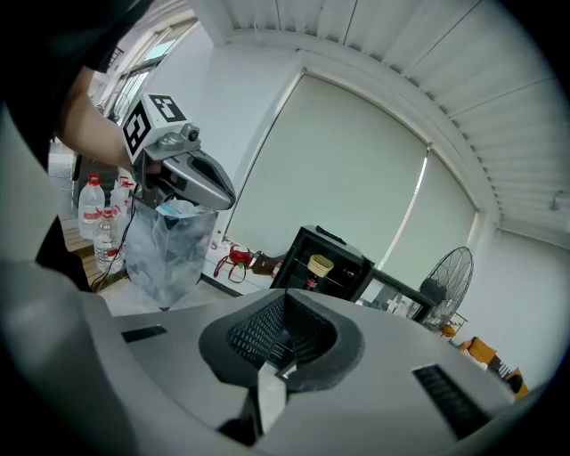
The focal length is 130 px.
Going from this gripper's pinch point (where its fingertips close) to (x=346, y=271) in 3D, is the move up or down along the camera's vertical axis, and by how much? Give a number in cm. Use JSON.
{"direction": "down", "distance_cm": 18.9}

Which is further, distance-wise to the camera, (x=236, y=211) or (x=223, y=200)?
(x=236, y=211)

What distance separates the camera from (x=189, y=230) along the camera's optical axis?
81.4 cm

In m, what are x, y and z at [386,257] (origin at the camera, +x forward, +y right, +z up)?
(1.333, 1.189, -0.387)

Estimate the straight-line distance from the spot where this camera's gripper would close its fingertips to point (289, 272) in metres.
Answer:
0.688

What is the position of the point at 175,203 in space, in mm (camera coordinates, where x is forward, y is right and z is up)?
(998, -981, 190)

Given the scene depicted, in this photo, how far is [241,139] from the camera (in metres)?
1.029

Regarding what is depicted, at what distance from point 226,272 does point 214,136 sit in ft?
4.287

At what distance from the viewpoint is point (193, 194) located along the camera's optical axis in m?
0.155

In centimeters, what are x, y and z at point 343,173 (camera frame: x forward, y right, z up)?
(124.8, 58.6, 52.0)

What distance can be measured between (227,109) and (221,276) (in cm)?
165.3

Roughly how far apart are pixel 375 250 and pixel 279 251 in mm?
1081

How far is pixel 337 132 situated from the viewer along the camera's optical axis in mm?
1191

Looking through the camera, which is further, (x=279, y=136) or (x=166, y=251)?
(x=279, y=136)

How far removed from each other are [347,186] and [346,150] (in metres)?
0.385

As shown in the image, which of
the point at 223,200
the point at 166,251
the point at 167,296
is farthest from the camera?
the point at 167,296

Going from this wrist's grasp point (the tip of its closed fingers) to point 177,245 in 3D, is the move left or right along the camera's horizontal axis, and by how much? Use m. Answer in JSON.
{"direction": "left", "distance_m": 0.697}

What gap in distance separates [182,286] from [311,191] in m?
1.484

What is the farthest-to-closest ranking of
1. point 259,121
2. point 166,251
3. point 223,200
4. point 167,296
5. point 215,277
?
point 215,277
point 259,121
point 167,296
point 166,251
point 223,200

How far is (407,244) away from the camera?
50.92 inches

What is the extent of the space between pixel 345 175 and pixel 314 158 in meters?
0.349

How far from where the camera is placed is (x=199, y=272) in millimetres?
1216

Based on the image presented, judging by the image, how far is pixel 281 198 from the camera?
4.366ft

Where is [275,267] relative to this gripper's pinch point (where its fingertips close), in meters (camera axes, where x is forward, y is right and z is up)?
(1.182, -0.087, -0.370)

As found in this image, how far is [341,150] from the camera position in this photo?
47.90 inches

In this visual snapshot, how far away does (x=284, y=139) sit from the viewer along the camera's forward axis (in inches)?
48.86

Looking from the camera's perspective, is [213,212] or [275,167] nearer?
[213,212]
